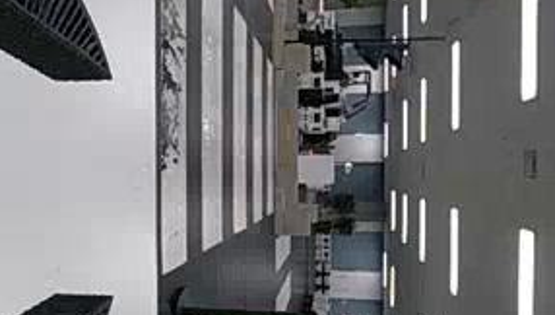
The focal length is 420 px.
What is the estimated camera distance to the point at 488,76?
4.940 m

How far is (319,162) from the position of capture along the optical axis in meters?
8.884

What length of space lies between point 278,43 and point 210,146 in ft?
11.671

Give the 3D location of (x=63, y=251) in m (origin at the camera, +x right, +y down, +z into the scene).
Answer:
(-0.222, 0.097, 0.420)

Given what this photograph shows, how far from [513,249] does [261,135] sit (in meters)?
3.116

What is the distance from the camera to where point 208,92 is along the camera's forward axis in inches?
131.91

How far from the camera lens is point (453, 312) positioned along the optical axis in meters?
6.099

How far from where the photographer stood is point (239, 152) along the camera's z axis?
430.7cm

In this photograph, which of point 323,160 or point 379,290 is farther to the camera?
point 379,290

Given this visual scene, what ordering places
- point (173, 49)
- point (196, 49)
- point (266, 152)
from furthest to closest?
point (266, 152) > point (196, 49) > point (173, 49)

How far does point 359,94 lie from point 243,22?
32.682ft

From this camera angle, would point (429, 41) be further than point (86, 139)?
Yes

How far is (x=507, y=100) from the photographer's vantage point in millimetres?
4352

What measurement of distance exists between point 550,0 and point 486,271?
9.312 ft

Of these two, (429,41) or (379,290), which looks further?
(379,290)

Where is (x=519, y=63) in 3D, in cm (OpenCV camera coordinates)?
(226.5, -88.1, 409.9)

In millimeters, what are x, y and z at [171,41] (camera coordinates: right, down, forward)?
(-656, -710, 2621)

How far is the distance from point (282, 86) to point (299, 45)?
719 mm

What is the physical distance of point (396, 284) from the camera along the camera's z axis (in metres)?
11.631

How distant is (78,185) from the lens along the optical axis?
452 mm

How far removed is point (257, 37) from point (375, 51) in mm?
2075

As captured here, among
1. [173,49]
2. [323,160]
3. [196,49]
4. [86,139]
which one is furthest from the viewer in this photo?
[323,160]

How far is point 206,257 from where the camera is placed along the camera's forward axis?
10.551 feet
